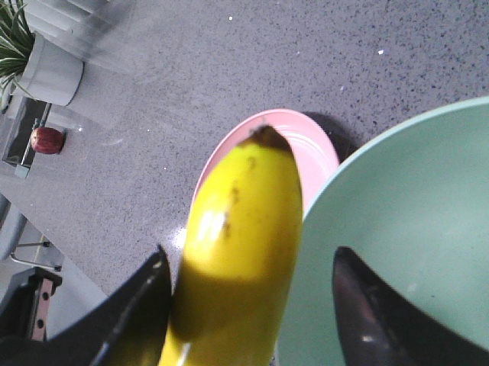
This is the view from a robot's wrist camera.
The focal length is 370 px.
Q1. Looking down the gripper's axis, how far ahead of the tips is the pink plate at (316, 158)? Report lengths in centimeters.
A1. 21.2

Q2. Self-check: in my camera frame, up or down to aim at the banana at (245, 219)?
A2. up

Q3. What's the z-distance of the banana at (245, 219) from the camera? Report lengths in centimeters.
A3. 10.0

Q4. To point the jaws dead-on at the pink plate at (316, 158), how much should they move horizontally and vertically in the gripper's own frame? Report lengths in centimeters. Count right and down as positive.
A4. 6.3, 3.0

